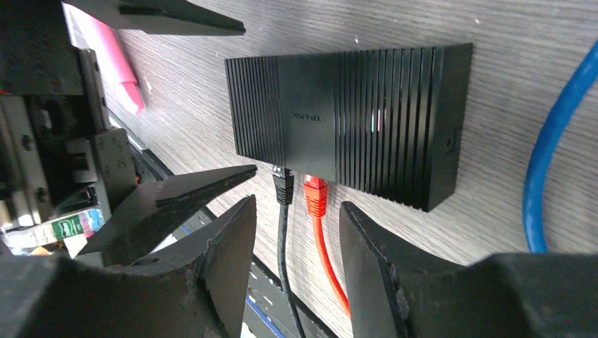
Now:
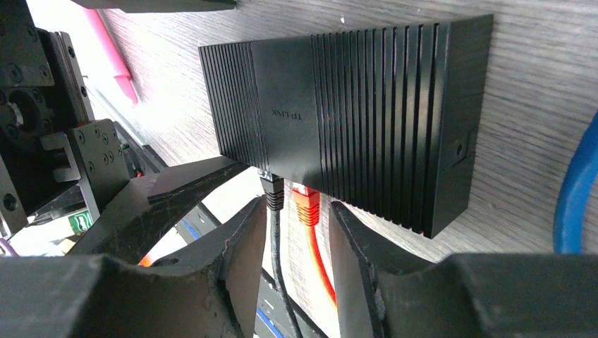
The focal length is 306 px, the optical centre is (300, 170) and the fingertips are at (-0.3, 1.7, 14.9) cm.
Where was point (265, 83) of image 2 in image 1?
[288, 90]
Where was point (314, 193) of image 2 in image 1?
[323, 187]
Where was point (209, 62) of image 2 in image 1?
[234, 72]
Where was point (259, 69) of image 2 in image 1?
[283, 79]
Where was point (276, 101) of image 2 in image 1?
[297, 106]
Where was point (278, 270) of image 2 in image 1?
[283, 263]
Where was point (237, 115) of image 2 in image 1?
[257, 118]
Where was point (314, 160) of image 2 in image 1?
[329, 154]
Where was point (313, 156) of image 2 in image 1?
[328, 151]
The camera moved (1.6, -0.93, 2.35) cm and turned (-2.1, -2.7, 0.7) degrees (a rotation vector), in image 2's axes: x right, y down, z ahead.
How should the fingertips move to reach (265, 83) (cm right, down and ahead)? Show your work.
Match in image 1: (288, 90)
Lens distortion: small
With the camera's turn undone = (288, 90) rotated by (2.1, 2.7, -0.7) degrees = (301, 78)
Disparity in x = 301 - 265 = 36 px
Pixels from centre = 301 - 300 = 1 px
Depth = (focal length * move right - pixels from centre * move ahead) / disparity = (306 * 1.6 - 1 * 2.35) / 36 = (489.6 - 2.35) / 36 = 487.25 / 36 = 13.5 cm
Right of the camera = (x - centre x) * depth / focal length = (265 - 300) * 13.5 / 306 = -1.5 cm
Down from the camera = (y - centre y) * depth / focal length = (83 - 170) * 13.5 / 306 = -3.8 cm
From the fingertips = (right, down, depth) - fingertips = (-1.5, -3.8, 13.5) - (-0.3, 1.7, 14.9) = (-1.2, -5.5, -1.4) cm
Would closing now pinch that exact spot? no
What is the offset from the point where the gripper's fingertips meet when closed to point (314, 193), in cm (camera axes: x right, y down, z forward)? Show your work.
Match in image 1: (323, 187)
Lens distortion: small
With the camera's turn undone = (323, 187) rotated by (2.1, 2.7, -0.7) degrees = (338, 175)
Disparity in x = 338 - 314 = 24 px
Pixels from centre = 338 - 300 = 38 px
Depth = (focal length * move right - pixels from centre * move ahead) / disparity = (306 * 1.6 - 38 * 2.35) / 24 = (489.6 - 89.3) / 24 = 400.3 / 24 = 16.7 cm
Right of the camera = (x - centre x) * depth / focal length = (314 - 300) * 16.7 / 306 = 0.8 cm
Down from the camera = (y - centre y) * depth / focal length = (193 - 170) * 16.7 / 306 = 1.3 cm
From the fingertips = (right, down, depth) - fingertips = (0.8, 1.3, 16.7) - (-0.3, 1.7, 14.9) = (1.1, -0.4, 1.8) cm
Would closing now pinch that exact spot? maybe
